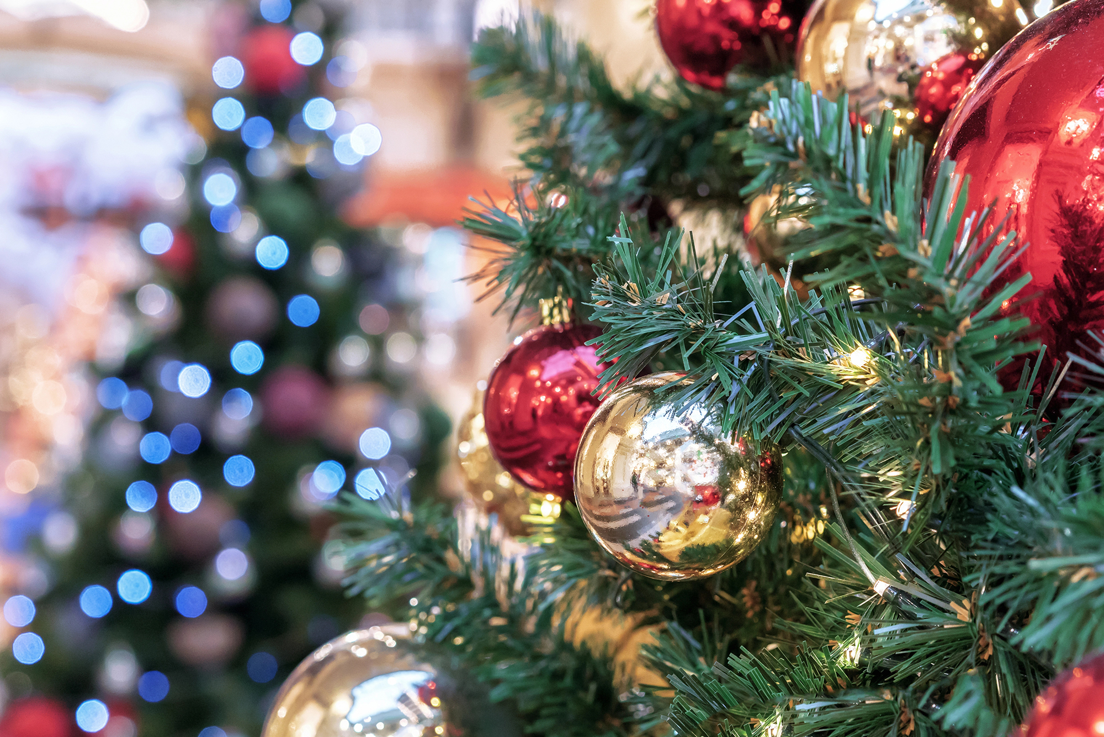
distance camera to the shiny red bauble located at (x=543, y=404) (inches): 21.5
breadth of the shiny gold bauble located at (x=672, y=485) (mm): 76
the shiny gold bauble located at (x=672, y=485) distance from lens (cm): 45.7
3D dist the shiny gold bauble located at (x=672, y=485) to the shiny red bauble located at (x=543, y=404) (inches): 4.1
